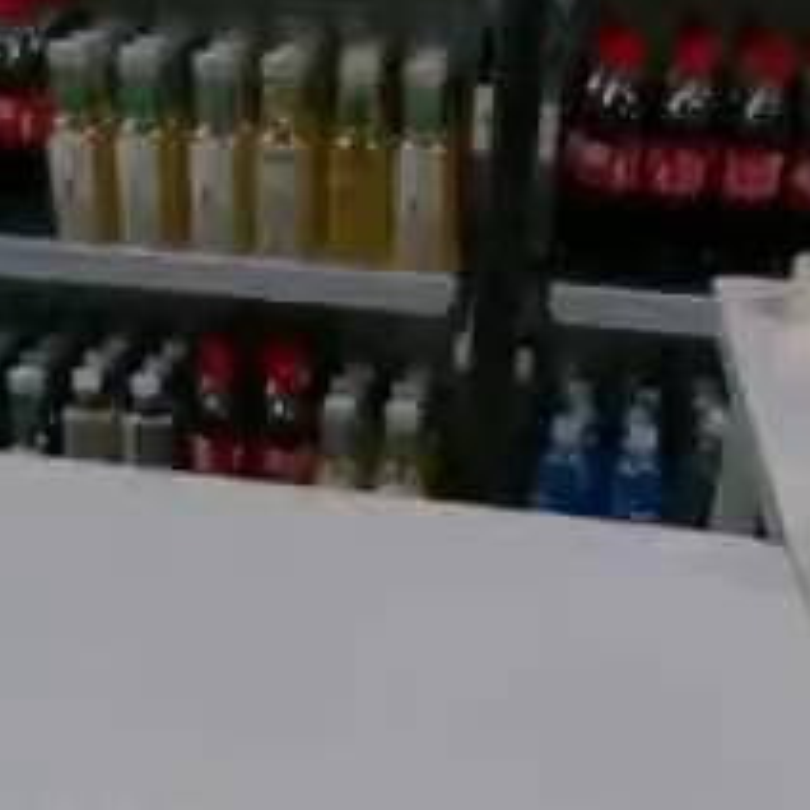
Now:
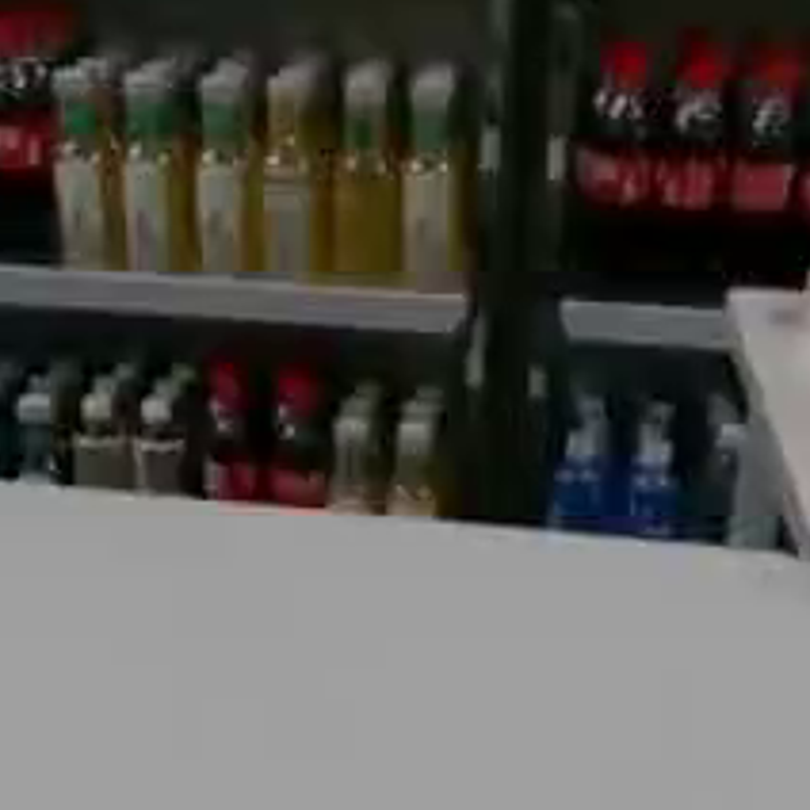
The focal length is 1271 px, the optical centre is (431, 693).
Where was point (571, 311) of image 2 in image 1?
[559, 295]
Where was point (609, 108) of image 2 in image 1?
[602, 93]
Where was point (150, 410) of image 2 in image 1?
[140, 384]
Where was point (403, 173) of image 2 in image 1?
[395, 153]
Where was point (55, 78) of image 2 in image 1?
[50, 49]
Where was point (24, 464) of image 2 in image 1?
[13, 434]
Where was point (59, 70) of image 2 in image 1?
[54, 41]
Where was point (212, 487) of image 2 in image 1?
[199, 461]
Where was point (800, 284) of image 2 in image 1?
[786, 273]
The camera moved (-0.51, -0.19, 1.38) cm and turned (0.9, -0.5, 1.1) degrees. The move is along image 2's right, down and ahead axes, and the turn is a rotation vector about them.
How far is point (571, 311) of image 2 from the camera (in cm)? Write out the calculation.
Same point in image 1: (559, 295)
Lens distortion: small
Without the rotation = (559, 295) rotated by (-0.9, 0.5, -1.1) degrees = (562, 314)
Shift in x = 562 - 571 = -9 px, too small to triangulate
Depth by eye ~ 126.4 cm
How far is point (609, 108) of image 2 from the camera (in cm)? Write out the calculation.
Same point in image 1: (602, 93)
Lens distortion: small
Without the rotation = (602, 93) rotated by (-0.9, 0.5, -1.1) degrees = (601, 113)
Shift in x = 601 - 609 = -8 px, too small to triangulate
Depth by eye ~ 121.7 cm
